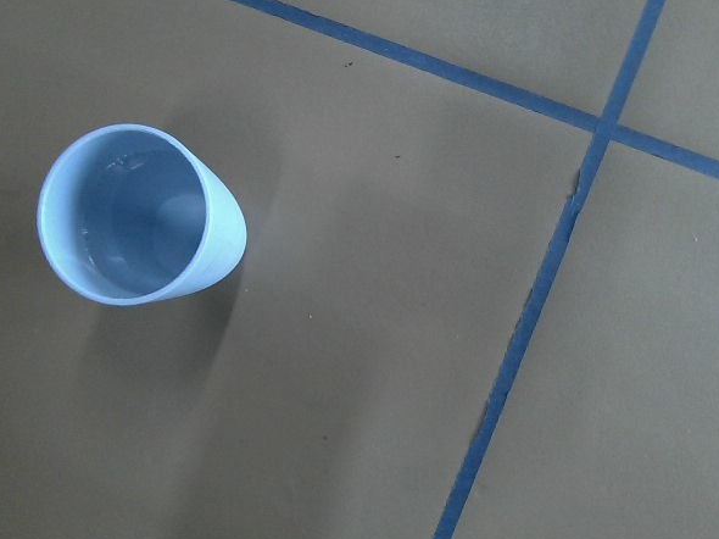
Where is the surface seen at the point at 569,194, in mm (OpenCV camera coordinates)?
(125, -45, 335)

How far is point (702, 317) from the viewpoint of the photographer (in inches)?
12.92

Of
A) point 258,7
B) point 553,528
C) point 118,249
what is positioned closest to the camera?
point 118,249

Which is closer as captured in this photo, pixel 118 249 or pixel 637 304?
pixel 118 249

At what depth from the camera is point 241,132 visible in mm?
349

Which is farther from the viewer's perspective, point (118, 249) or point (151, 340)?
point (151, 340)

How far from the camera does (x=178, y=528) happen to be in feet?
1.13

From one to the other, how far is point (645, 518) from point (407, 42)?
316 millimetres

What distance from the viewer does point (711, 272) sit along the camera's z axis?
0.33m

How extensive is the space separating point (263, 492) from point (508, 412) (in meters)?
0.15

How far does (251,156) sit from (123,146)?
0.10 metres

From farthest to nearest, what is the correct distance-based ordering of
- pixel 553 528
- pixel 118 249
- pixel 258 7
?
pixel 258 7 > pixel 553 528 > pixel 118 249

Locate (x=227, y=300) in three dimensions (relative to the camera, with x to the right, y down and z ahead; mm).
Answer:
(-81, 19, 346)

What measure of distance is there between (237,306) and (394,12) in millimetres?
204

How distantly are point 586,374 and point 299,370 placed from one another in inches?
6.72

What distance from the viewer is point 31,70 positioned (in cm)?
36.0

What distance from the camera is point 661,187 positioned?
332 mm

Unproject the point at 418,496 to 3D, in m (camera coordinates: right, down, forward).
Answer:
(0.035, 0.135, 0.335)

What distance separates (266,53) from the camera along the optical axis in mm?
350

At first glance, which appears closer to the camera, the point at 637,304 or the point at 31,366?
the point at 637,304

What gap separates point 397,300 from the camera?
1.115 feet

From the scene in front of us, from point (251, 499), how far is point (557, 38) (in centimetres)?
33.4

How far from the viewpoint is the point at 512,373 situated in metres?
0.33
